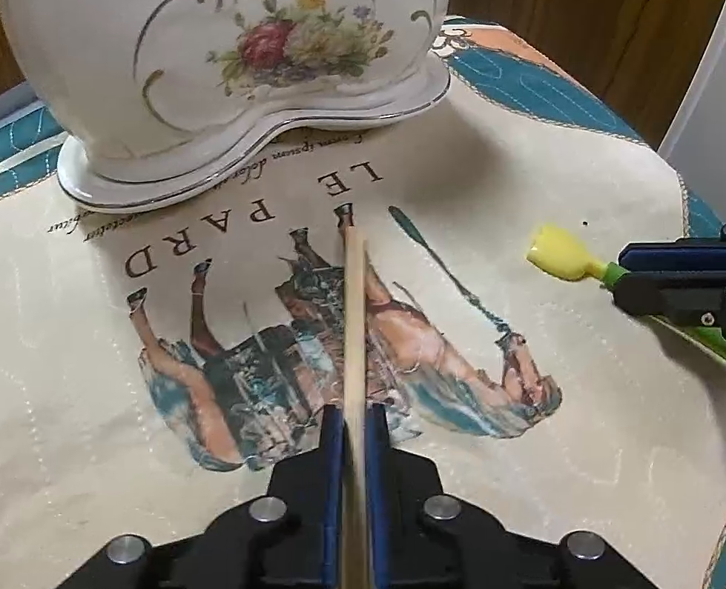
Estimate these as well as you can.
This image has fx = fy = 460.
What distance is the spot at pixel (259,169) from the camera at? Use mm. around 189 millimeters
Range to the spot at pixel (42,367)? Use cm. around 13 centimeters
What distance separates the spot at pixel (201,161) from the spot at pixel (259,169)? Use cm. around 4 centimeters
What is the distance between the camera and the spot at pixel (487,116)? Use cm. around 22 centimeters
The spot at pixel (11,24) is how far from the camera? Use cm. around 9 centimeters
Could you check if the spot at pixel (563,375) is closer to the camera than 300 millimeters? yes
